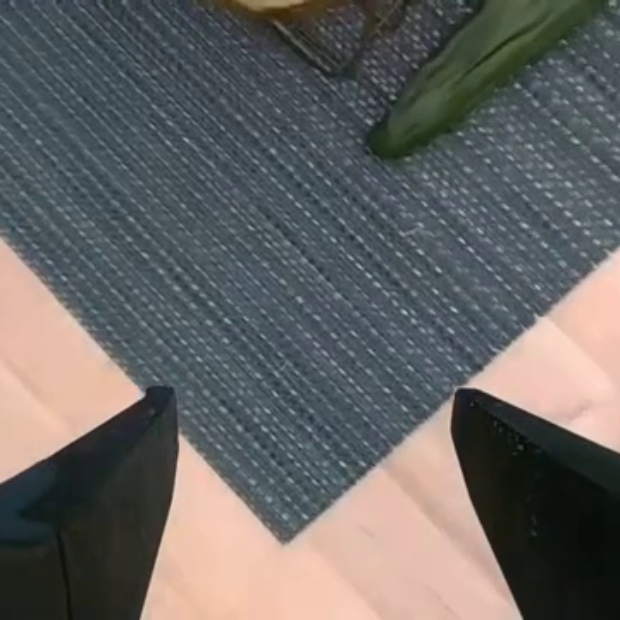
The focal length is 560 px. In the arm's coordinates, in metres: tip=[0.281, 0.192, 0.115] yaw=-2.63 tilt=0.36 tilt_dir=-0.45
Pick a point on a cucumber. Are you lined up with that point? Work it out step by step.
Cucumber: at (519, 26)
Going straight down, the gripper lands at: (359, 337)
Gap right in the picture: about 0.055 m
Gap up in the picture: about 0.112 m
Picture right, in the arm's axes = (cos(yaw), sin(yaw)) = (cos(-2.63), sin(-2.63)) = (-0.872, -0.490)
Picture up, in the arm's axes = (-sin(yaw), cos(yaw)) = (0.490, -0.872)
Move = gap right * picture right + gap up * picture up = 0.055 * (-0.872, -0.490) + 0.112 * (0.490, -0.872) = (0.007, -0.125) m
Goal = tip + move = (0.281, 0.192) + (0.007, -0.125) = (0.288, 0.067) m
Distance to move = sqrt(0.007^2 + (-0.125)^2) = 0.125 m
Lined up (within 0.02 m)? 0.125 >= 0.02, so no
